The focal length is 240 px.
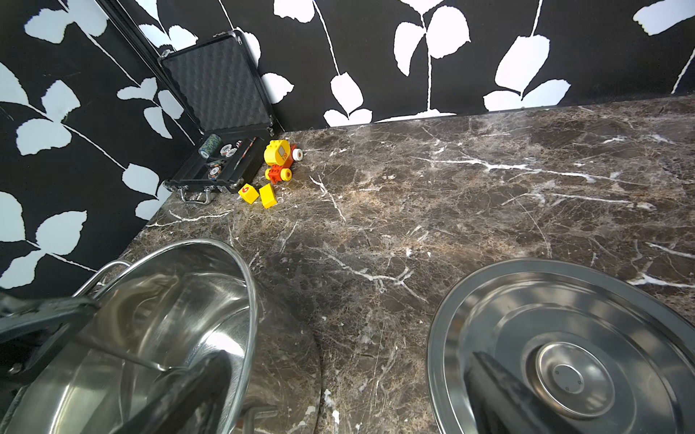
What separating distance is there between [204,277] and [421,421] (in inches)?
11.49

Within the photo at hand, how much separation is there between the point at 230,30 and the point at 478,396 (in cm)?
70.4

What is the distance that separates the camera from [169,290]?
0.302 metres

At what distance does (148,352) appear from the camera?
0.306 meters

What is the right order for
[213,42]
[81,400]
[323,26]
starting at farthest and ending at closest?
[213,42], [323,26], [81,400]

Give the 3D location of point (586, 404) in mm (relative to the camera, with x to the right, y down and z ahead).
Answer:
(216, 151, 215)

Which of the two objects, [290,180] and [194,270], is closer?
[194,270]

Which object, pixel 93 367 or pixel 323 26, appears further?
pixel 323 26

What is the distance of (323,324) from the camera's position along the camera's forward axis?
34.7 cm

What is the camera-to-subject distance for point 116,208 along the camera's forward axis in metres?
0.616

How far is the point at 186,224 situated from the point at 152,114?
34.1 cm

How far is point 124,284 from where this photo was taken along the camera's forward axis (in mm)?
275

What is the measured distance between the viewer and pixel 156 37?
1.959 ft

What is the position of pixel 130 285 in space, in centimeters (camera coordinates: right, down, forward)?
(-24.5, 6.7, 27.9)

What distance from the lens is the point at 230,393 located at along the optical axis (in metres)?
0.255

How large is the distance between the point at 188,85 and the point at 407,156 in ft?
2.032

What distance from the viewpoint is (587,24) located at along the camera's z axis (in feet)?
1.231

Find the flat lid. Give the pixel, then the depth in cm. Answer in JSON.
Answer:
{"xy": [564, 330], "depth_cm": 25.8}
